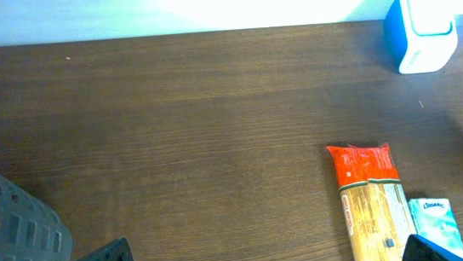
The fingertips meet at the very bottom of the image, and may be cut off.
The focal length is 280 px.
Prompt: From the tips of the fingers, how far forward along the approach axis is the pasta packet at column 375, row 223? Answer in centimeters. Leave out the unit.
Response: 20

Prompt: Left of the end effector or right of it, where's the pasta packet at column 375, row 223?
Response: right

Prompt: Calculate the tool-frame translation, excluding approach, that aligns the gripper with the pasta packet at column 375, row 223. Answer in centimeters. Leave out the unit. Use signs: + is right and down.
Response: 13, 15

